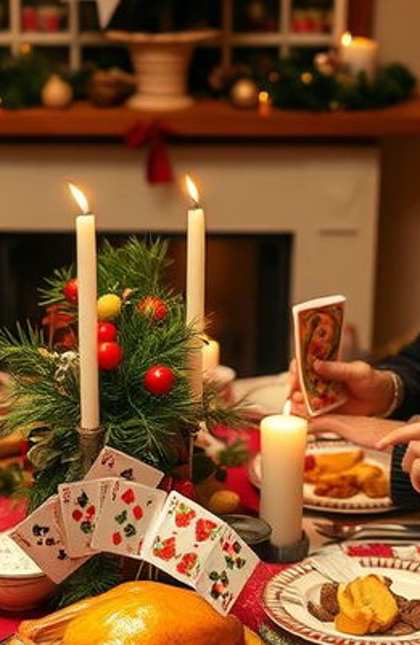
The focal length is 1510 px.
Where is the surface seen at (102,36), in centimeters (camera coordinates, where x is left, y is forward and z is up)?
(34, 487, 89)

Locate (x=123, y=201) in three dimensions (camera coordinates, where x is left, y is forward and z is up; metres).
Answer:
(0.27, 4.78, 0.37)

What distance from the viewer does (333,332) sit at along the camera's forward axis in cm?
244

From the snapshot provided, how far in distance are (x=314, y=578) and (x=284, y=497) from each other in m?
0.16

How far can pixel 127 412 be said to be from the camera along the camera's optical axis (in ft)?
6.54

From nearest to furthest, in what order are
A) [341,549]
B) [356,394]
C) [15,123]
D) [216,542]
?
[216,542], [341,549], [356,394], [15,123]

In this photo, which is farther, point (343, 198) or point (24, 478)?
point (343, 198)

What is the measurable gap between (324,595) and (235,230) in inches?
111

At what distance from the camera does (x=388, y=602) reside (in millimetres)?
1988

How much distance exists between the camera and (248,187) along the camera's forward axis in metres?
4.76

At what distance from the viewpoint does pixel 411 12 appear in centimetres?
494

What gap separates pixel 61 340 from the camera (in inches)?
83.2

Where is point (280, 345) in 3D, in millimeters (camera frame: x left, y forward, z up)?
(-234, 5046, -77)

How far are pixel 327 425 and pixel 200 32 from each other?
7.84 feet

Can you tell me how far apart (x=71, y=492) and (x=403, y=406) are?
1188mm

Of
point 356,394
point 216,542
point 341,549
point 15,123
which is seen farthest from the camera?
point 15,123

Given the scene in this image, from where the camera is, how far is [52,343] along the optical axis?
84.3 inches

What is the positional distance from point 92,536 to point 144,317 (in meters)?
0.32

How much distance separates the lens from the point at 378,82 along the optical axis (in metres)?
4.62

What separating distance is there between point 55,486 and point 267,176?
9.32ft

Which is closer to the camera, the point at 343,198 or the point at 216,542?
the point at 216,542

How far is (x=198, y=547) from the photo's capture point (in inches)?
72.1

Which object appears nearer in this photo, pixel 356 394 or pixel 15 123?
pixel 356 394
